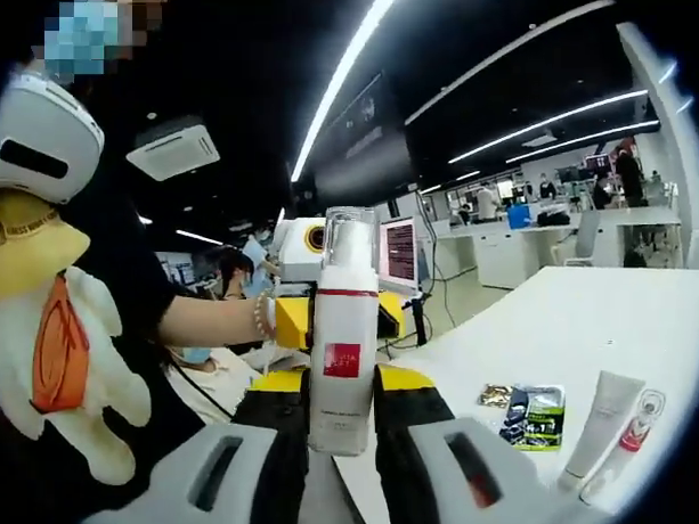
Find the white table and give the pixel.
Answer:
(575, 329)

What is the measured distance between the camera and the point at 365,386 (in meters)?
0.095

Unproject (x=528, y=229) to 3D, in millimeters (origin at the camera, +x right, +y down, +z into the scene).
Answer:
(1941, -349, 2070)

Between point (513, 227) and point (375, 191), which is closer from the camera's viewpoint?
point (375, 191)

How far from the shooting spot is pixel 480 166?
16.403 ft

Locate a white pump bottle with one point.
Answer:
(344, 329)

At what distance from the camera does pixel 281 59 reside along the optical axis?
5.186ft

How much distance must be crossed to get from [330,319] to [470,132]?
16.688 feet

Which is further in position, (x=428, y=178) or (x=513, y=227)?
(x=428, y=178)

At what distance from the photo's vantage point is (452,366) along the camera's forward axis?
513 mm

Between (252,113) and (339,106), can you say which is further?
(339,106)

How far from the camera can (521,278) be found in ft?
7.359

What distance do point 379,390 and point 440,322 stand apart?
2.464 metres

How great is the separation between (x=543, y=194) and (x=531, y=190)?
456mm

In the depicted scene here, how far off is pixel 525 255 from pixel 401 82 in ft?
8.182

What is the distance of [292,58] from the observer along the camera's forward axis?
1606 mm

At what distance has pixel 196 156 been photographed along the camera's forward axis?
2281mm

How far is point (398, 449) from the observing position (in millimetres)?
55

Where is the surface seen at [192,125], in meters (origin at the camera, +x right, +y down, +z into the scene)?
(-1.579, -1.382, 1.761)
